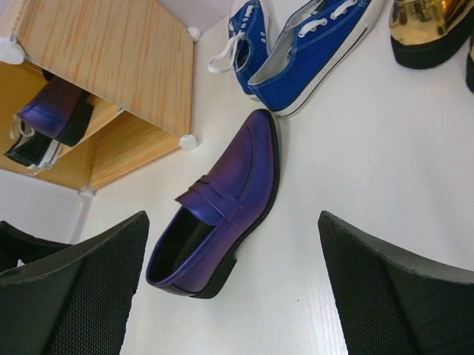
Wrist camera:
Operator: Reading across the image the way English is read, which one comes later, the shiny gold black-soled shoe at (430,29) or the blue sneaker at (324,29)?
Robot: The shiny gold black-soled shoe.
Operator: If the image were cropped to keep only x < width / 2, would the shiny gold black-soled shoe at (430,29) be cut out?
Robot: Yes.
Operator: Slicing the image top to bottom at a point between the purple shoe at (231,200) and the blue sneaker, would the purple shoe at (231,200) be in the right or left half?
Robot: Left.
Operator: Suppose a haze effect is added that grows stronger toward the top of the picture; which of the shiny gold black-soled shoe at (430,29) or the purple shoe at (231,200) looks hazier?
Robot: The shiny gold black-soled shoe.
